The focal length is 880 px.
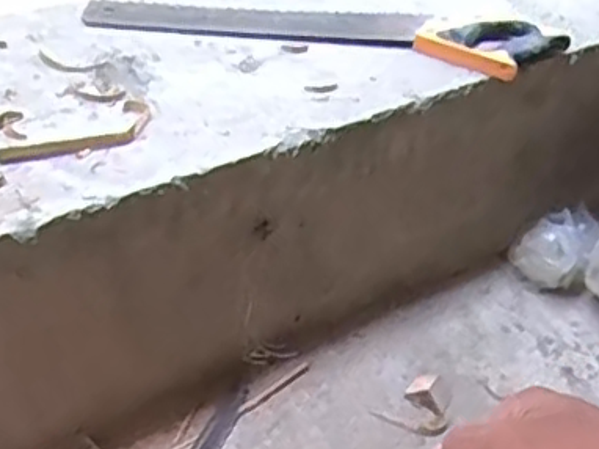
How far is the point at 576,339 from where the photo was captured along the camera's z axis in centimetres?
102.1

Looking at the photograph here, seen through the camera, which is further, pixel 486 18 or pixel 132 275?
pixel 486 18

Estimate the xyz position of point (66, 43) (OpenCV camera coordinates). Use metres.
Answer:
(-0.242, -0.188, 0.926)

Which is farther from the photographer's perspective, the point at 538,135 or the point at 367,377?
the point at 538,135

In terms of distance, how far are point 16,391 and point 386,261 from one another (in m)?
0.44

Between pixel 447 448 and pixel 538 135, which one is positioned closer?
pixel 447 448

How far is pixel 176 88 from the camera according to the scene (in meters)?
0.88

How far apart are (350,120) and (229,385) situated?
1.014 ft

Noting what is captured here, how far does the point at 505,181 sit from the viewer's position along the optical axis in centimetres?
108.6

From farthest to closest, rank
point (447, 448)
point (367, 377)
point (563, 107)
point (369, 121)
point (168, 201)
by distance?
point (563, 107), point (367, 377), point (369, 121), point (168, 201), point (447, 448)

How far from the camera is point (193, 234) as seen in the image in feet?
2.66

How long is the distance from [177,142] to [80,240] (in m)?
0.13

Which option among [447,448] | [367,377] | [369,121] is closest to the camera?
[447,448]

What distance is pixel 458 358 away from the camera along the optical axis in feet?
3.25

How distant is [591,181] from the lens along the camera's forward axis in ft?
3.65

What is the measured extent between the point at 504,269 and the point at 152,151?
20.39 inches

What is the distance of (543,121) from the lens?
1.07 meters

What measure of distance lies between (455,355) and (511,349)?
0.07 meters

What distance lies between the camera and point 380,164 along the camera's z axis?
0.92 metres

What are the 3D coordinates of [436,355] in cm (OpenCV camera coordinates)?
(15.7, 15.0, 99.2)

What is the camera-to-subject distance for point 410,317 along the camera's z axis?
1.03 m

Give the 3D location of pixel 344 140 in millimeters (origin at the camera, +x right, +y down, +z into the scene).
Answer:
(44, -83, 864)

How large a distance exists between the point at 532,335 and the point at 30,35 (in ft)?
2.15
